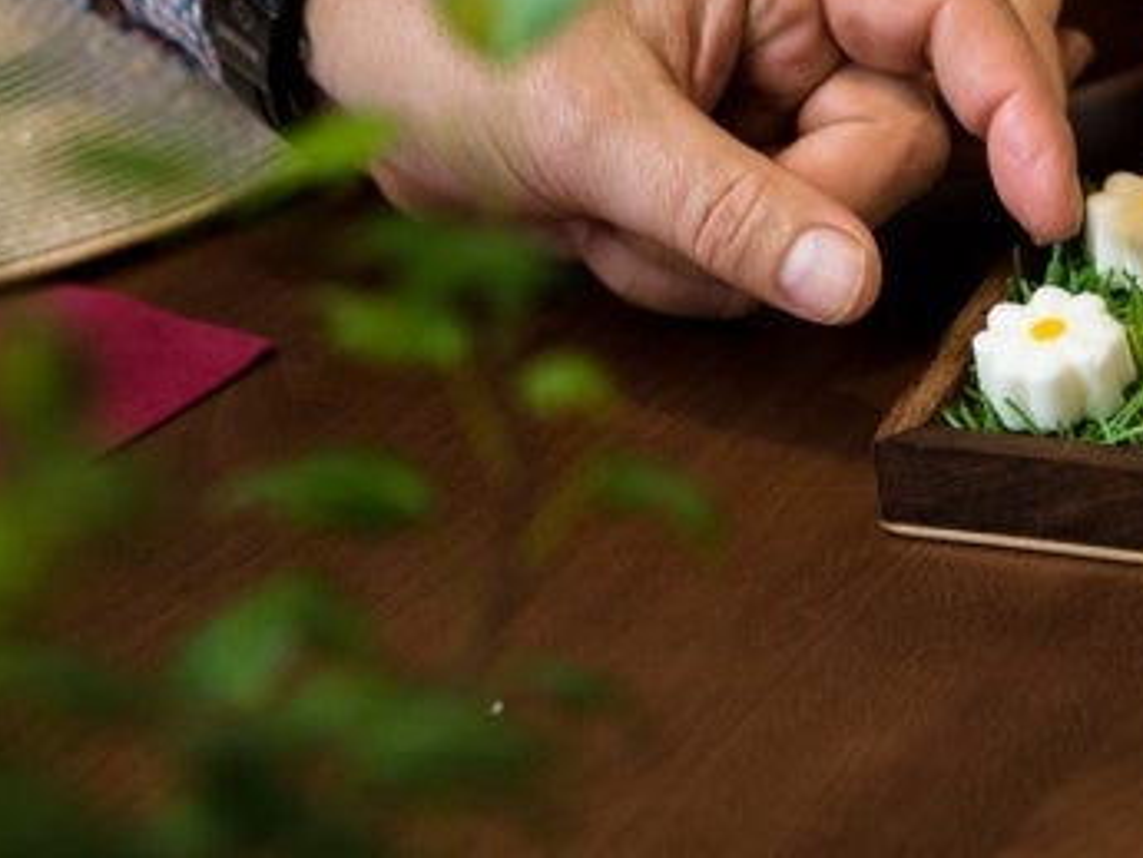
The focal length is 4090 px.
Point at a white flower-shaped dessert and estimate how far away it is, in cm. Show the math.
Location: (1051, 359)
Opposite edges: (975, 362), (1131, 359)
Size in pixels = √((1131 − 975)² + (362 − 359)²) = 156 px
True size ≈ 2.9 cm
Distance from the camera = focal length × true size ÷ size in pixels = 4090 × 2.9 ÷ 156 = 76.0 cm
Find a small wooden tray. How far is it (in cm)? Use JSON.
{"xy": [1134, 482], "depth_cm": 75.4}
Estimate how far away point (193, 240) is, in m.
0.89
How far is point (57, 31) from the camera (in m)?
0.98
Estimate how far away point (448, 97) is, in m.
0.85
